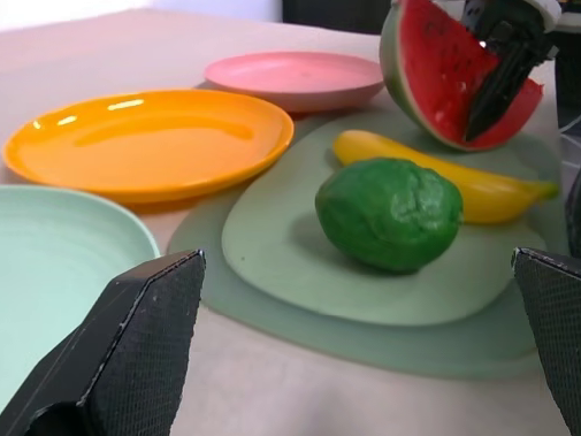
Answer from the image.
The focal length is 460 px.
The spot at column 298, row 261 is at a depth of 22.7 cm.
From the viewpoint of this photo, the spot at column 220, row 392 is 16.7 cm away.
The camera depth at the spot at column 227, row 132 is 37.1 cm.
The image puts the spot at column 243, row 131 at a depth of 36.9 cm.
The estimated depth of the spot at column 361, row 218 from the camera is 20.1 cm.
By my estimate, the spot at column 265, row 161 is 29.3 cm from the camera.
The camera depth at the spot at column 380, row 377 is 17.2 cm.
